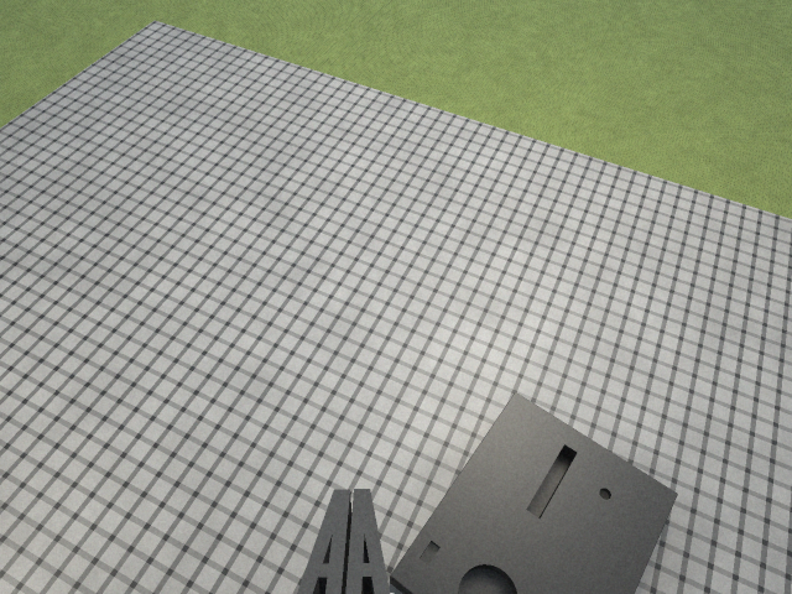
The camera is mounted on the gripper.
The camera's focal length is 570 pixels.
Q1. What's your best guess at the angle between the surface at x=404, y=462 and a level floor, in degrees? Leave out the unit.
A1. 0

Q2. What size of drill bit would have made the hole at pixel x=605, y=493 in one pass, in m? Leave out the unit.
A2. 0.010

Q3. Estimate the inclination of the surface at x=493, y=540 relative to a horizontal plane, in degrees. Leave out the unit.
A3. 0

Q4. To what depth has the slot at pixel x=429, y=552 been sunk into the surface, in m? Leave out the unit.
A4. 0.005

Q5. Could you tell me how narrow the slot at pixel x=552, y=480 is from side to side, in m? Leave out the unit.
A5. 0.013

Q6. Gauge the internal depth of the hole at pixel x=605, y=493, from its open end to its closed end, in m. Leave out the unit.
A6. 0.006

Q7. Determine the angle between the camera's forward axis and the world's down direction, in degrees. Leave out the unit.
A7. 36

